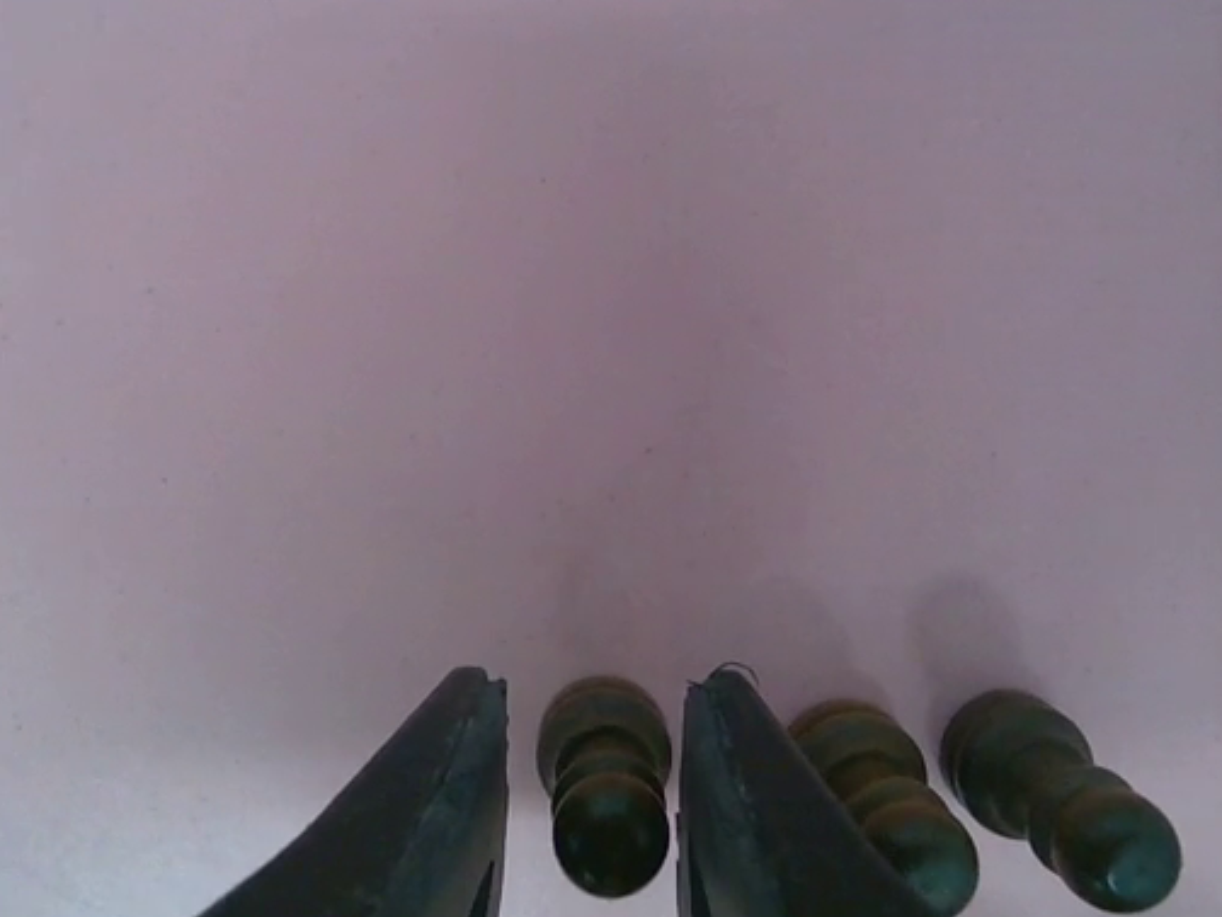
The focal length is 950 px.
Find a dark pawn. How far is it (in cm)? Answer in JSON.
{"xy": [1021, 767], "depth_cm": 10.2}
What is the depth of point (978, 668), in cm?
11.4
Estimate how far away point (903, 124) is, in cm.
11.3
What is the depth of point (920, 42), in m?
0.113
